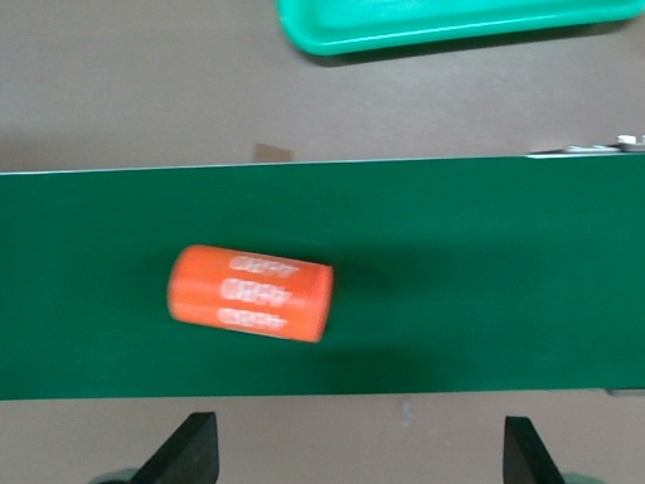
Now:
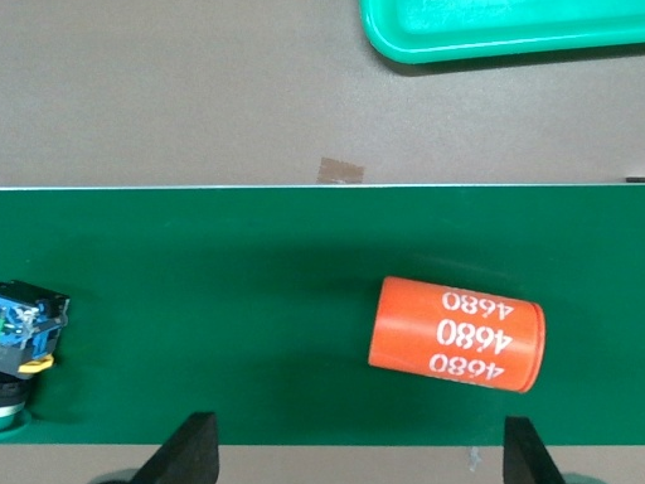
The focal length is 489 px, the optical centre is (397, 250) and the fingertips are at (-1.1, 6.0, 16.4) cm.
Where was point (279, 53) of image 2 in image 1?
[212, 50]
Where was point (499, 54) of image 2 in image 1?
[407, 44]
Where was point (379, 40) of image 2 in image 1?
[296, 35]
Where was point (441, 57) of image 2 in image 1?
[354, 48]
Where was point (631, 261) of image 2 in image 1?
[517, 225]
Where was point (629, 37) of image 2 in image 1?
[519, 25]
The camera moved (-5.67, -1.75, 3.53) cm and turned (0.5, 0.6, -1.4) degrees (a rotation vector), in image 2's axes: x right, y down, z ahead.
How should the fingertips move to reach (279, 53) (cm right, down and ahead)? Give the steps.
In image 1: (212, 50)
Lens distortion: small
Corrected for the turn = (212, 50) rotated by (-0.5, -0.6, 1.4) degrees = (212, 50)
Parallax in x = 212 - 279 = -67 px
Pixels from centre = 212 - 397 = -185 px
Depth = (focal length × move right - pixels from centre × move ahead) / parallax = (489 × (-5.67) - (-185) × 3.53) / (-67) = (-2772.63 - (-653.05)) / (-67) = -2119.58 / (-67) = 31.6 cm
Right of the camera = (x - centre x) × depth / focal length = (279 - 397) × 31.6 / 489 = -7.6 cm
Down from the camera = (y - centre y) × depth / focal length = (53 - 250) × 31.6 / 489 = -12.7 cm
Offset = (right, down, depth) - fingertips = (-7.6, -12.7, 31.6) - (-1.1, 6.0, 16.4) = (-6.5, -18.7, 15.2) cm
Is that point where the fingertips would close? no
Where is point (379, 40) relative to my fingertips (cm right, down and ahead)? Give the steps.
In image 1: (296, 35)
Lens distortion: small
Corrected for the turn = (296, 35) rotated by (-0.5, -0.6, 1.4) degrees = (296, 37)
Parallax in x = 296 - 379 = -83 px
Pixels from centre = 296 - 397 = -101 px
Depth = (focal length × move right - pixels from centre × move ahead) / parallax = (489 × (-5.67) - (-101) × 3.53) / (-83) = (-2772.63 - (-356.53)) / (-83) = -2416.1 / (-83) = 29.1 cm
Right of the camera = (x - centre x) × depth / focal length = (379 - 397) × 29.1 / 489 = -1.1 cm
Down from the camera = (y - centre y) × depth / focal length = (40 - 250) × 29.1 / 489 = -12.5 cm
Offset = (right, down, depth) - fingertips = (-1.1, -12.5, 29.1) - (-1.1, 6.0, 16.4) = (0.0, -18.5, 12.7) cm
Is that point where the fingertips would close? no
